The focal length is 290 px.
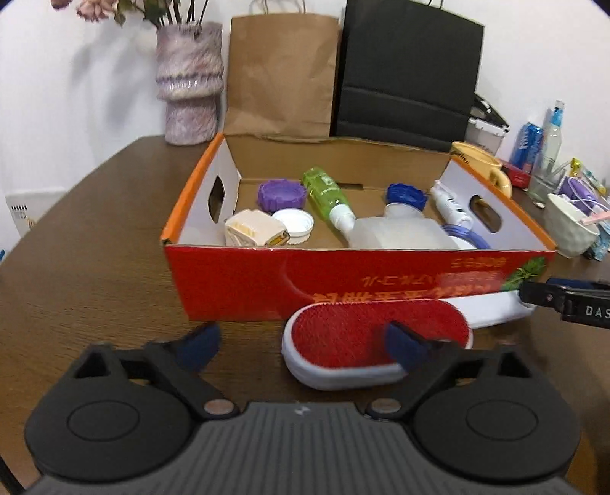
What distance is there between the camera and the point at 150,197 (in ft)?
1.063

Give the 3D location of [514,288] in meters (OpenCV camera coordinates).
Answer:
(0.197, 0.033, 0.212)

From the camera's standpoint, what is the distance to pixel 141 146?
1.589 ft

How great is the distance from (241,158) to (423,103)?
34.0 cm

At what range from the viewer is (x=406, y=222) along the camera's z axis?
245 millimetres

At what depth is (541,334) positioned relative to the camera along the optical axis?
7.90 inches

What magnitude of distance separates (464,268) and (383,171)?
224 mm

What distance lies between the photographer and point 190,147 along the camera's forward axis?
1.559 feet

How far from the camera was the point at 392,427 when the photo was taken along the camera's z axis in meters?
0.051

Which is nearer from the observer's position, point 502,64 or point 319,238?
point 319,238

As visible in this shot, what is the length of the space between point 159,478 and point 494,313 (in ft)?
0.805

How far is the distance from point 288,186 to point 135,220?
18.0cm

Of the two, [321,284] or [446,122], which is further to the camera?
[446,122]

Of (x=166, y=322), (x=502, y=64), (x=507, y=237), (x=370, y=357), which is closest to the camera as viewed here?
(x=370, y=357)

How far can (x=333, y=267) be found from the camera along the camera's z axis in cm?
16.3

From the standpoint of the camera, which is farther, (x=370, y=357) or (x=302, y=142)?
(x=302, y=142)

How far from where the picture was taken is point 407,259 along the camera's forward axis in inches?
6.57

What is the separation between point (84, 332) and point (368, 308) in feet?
0.701

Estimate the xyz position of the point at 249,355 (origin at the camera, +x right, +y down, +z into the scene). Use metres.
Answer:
(-0.036, 0.066, 0.176)

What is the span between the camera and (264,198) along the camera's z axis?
29.6 cm

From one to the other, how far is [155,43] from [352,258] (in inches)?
25.16

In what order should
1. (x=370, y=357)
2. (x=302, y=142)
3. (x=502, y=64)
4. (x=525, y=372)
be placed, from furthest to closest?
(x=502, y=64)
(x=302, y=142)
(x=370, y=357)
(x=525, y=372)

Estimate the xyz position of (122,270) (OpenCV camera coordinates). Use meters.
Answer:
(-0.165, 0.015, 0.221)
